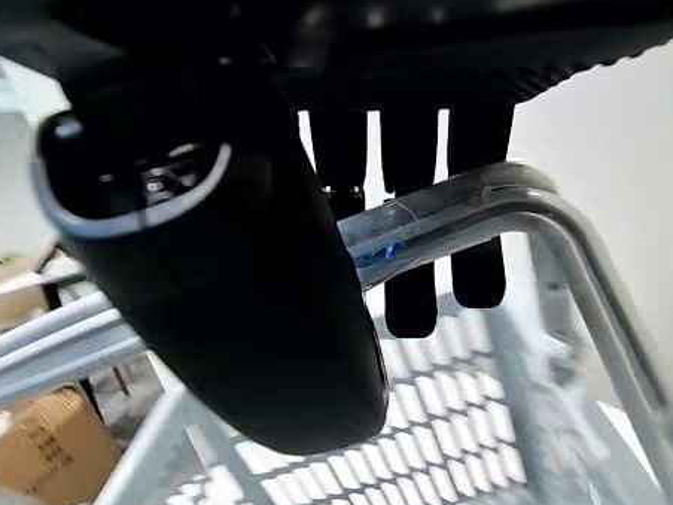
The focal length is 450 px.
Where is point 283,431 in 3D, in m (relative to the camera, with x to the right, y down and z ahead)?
(-0.008, 0.029, 0.074)

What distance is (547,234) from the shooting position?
0.10 meters

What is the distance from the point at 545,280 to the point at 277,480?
0.29 meters

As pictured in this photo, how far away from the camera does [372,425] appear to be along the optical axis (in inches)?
3.20

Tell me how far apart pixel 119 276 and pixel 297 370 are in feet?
0.09

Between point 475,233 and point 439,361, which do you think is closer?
point 475,233

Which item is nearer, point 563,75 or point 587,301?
point 563,75

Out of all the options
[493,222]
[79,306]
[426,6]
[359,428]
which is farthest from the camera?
[79,306]

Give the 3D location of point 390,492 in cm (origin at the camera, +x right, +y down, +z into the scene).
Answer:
(4.4, 19.1, 35.6)

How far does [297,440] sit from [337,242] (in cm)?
3.5

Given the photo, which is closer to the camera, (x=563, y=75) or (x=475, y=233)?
(x=563, y=75)

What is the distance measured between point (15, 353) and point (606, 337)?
0.17 metres

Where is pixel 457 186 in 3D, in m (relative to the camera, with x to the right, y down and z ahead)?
(0.028, -0.015, 0.101)

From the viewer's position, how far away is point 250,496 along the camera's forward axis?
1.095 ft

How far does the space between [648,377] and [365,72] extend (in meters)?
0.10

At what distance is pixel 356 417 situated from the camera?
0.08 metres

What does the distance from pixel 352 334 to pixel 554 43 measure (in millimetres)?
50

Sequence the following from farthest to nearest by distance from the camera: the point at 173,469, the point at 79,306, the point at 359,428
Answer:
the point at 173,469
the point at 79,306
the point at 359,428

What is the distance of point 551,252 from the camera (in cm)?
10.7

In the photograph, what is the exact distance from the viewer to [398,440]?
35.1cm

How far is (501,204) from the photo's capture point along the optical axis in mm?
99

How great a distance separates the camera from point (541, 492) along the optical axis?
327 mm

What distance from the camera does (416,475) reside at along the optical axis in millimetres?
352
